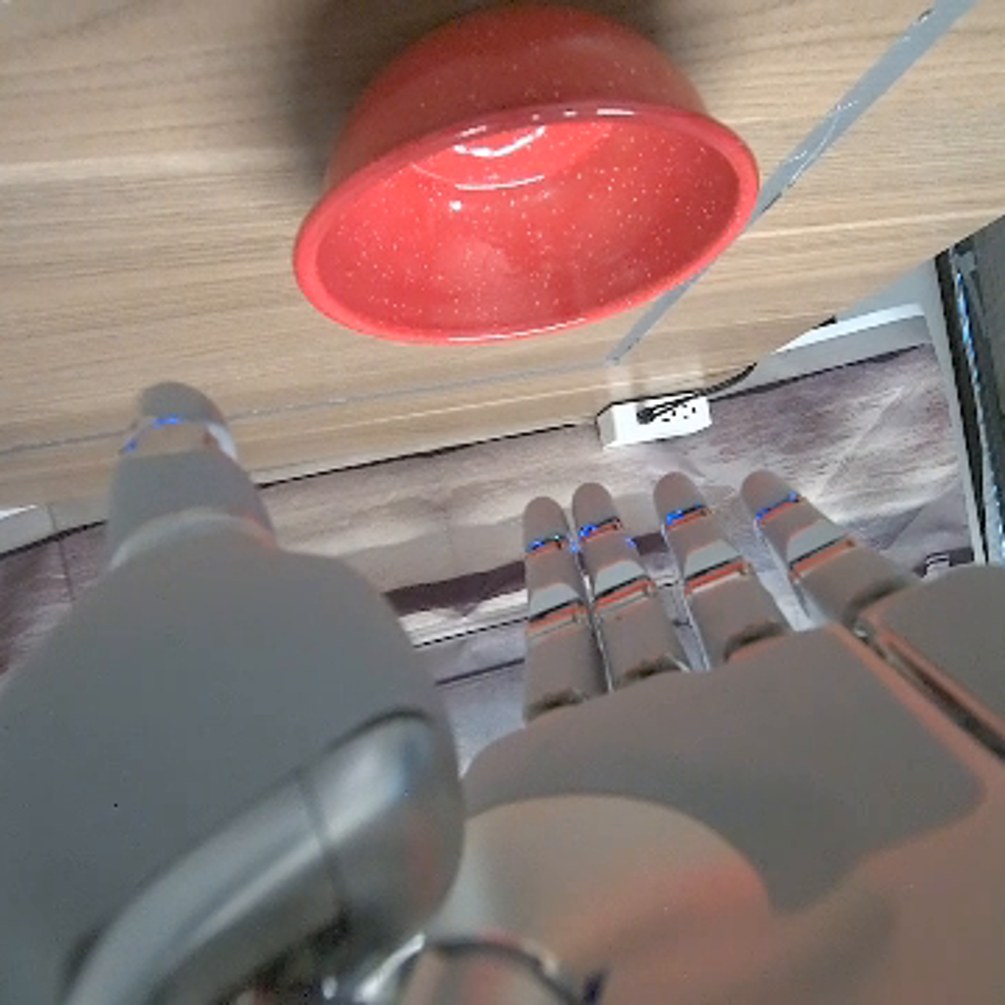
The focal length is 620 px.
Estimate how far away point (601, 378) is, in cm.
66.4
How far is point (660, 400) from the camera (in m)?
0.841
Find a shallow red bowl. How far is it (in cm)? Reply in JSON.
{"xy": [523, 177], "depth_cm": 26.7}
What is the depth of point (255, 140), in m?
0.222
